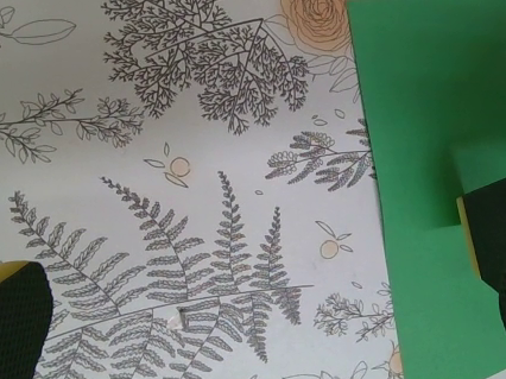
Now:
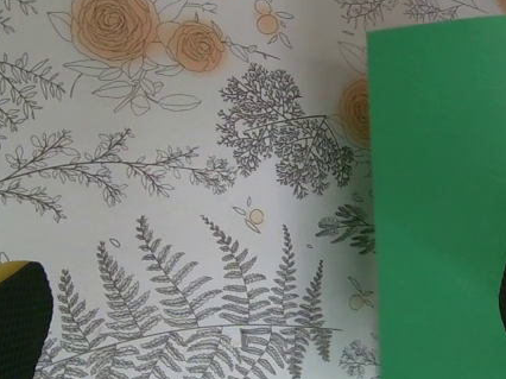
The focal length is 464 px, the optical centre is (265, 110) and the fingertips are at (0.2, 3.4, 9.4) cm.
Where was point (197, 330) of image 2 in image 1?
[120, 319]
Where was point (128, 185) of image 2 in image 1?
out of view
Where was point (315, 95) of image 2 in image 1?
out of view
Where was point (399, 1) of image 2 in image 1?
out of view
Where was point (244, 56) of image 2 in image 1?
out of view
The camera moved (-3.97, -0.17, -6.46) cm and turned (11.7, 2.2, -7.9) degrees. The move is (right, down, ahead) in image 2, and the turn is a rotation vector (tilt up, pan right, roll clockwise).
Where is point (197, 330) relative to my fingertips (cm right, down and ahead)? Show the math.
Same point in image 1: (120, 319)
Lens distortion: small
Without the rotation = (120, 319) rotated by (-11.7, -2.2, 7.9) degrees = (43, 423)
Shift in x = 43 - 197 = -154 px
Pixels from centre = 43 - 265 = -222 px
Depth = (focal length * move right - pixels from centre * move ahead) / shift = (464 * (-3.97) - (-222) * (-6.46)) / (-154) = (-1842.08 - 1434.12) / (-154) = -3276.2 / (-154) = 21.3 cm
Right of the camera = (x - centre x) * depth / focal length = (197 - 265) * 21.3 / 464 = -3.1 cm
Down from the camera = (y - centre y) * depth / focal length = (330 - 110) * 21.3 / 464 = 10.1 cm
Offset = (right, down, depth) - fingertips = (-3.1, 10.1, 21.3) - (0.2, 3.4, 9.4) = (-3.3, 6.7, 11.9) cm
Would the fingertips close on that exact spot? no
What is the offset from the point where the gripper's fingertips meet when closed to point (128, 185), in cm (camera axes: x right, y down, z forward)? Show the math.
Same point in image 1: out of view, so can't triangulate
Depth by eye ≈ 20.9 cm
Right of the camera = (x - centre x) * depth / focal length = (128 - 265) * 20.9 / 464 = -6.2 cm
Down from the camera = (y - centre y) * depth / focal length = (185 - 110) * 20.9 / 464 = 3.4 cm
Offset = (right, down, depth) - fingertips = (-6.2, 3.4, 20.9) - (0.2, 3.4, 9.4) = (-6.4, 0.0, 11.5) cm
Would the fingertips close on that exact spot? no
